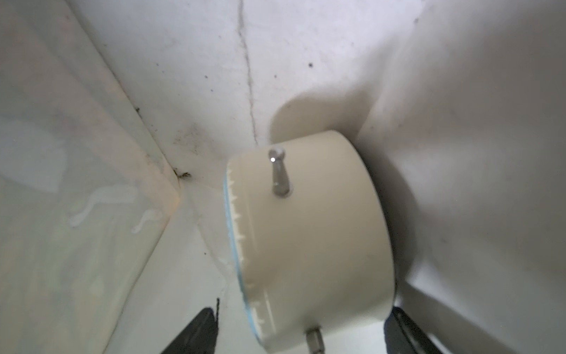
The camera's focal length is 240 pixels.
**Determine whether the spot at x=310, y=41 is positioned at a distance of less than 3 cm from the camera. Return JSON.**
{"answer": false}

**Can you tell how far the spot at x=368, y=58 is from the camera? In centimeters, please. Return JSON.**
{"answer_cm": 7.1}

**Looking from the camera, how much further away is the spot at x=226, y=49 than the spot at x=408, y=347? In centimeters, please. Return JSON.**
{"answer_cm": 2.1}

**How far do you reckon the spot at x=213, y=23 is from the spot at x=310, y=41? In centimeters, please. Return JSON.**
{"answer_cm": 3.6}

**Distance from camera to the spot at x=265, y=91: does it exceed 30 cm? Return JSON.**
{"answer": false}

